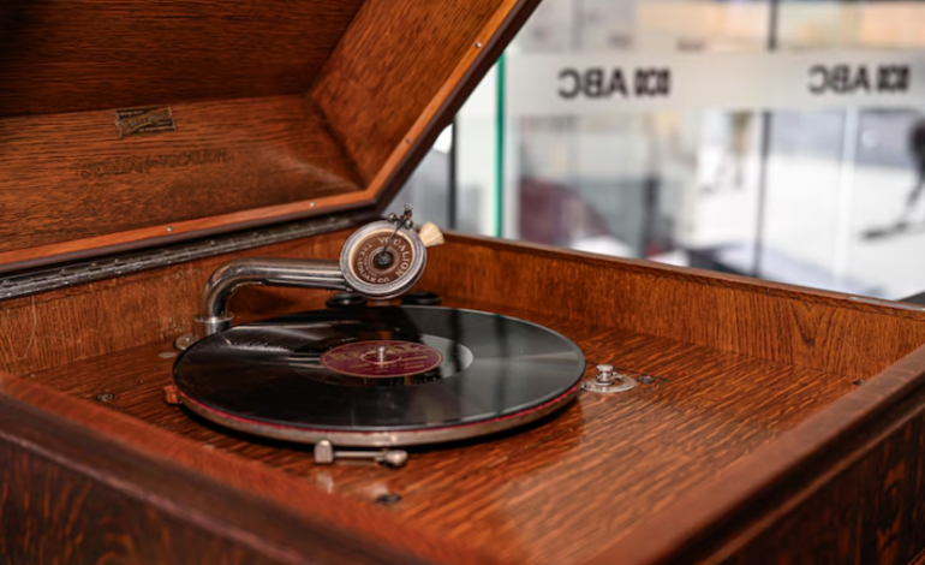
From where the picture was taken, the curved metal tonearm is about 41 inches away.
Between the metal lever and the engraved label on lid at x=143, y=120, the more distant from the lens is the engraved label on lid.
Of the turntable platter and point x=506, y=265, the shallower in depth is the turntable platter.
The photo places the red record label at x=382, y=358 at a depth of 39 inches.
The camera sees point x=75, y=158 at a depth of 42 inches.
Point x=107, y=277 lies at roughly 42 inches from the camera.
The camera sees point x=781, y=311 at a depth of 42 inches.
